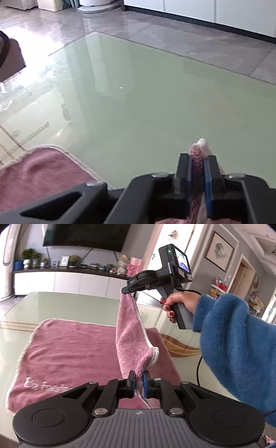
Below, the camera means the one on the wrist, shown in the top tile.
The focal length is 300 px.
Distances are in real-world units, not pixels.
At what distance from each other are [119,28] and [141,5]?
24.5cm

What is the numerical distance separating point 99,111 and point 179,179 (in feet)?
1.175

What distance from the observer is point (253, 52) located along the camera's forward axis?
1430 millimetres

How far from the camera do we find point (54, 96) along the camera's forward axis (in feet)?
1.630

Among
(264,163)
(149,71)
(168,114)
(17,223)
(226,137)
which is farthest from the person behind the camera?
(149,71)

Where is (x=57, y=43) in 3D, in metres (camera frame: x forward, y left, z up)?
(1.819, 0.513, 0.412)

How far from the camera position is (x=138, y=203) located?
0.080 meters

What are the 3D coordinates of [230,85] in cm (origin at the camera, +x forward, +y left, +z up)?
(45.2, -14.3, 4.0)

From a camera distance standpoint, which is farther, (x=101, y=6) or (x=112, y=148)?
(x=101, y=6)

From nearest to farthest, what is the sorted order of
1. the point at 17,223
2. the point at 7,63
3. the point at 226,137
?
the point at 17,223, the point at 226,137, the point at 7,63

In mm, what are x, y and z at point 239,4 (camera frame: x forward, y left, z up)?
(1453, -521, 567)

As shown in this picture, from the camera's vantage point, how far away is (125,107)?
0.448 meters

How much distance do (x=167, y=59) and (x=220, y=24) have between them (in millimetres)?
1212

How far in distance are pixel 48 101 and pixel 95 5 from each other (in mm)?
1840

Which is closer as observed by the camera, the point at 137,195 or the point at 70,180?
the point at 137,195

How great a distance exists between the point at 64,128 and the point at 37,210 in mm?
363

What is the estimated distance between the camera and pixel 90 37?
0.660 metres

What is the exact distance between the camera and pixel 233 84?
0.453 metres

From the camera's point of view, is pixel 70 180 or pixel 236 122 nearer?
pixel 70 180

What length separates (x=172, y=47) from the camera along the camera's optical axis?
157.6cm

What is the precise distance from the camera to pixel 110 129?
0.414 metres

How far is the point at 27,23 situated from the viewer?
88.09 inches

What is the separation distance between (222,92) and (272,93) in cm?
7.7
